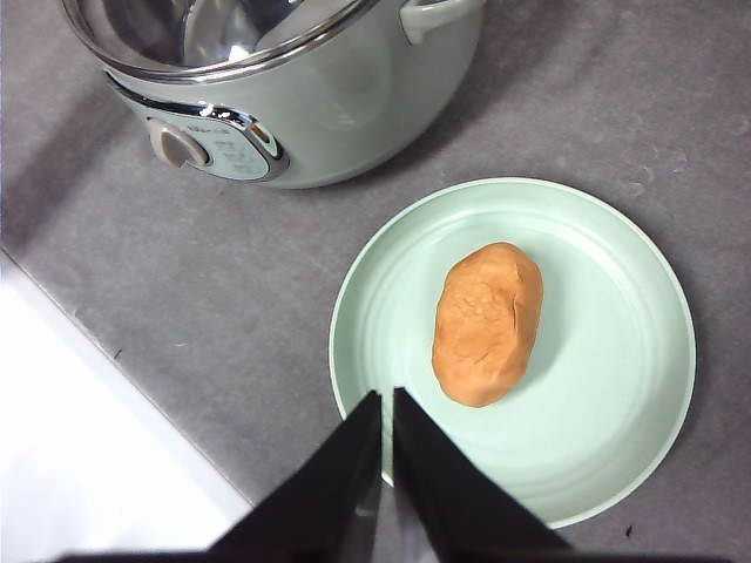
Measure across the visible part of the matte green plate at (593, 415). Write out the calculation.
Actual size ≈ 19.8 cm
Opposite edges: (339, 294), (691, 393)
Apparent size = √((691 − 339)² + (393 − 294)²) = 366 px
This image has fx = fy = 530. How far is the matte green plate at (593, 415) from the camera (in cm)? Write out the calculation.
Depth = focal length × actual size / apparent size = 530 × 19.8 / 366 = 28.7 cm
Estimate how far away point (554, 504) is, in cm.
28.2
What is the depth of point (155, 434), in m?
0.363
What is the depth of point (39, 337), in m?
0.412
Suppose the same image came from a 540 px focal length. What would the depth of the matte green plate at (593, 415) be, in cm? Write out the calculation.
Depth = focal length × actual size / apparent size = 540 × 19.8 / 366 = 29.2 cm
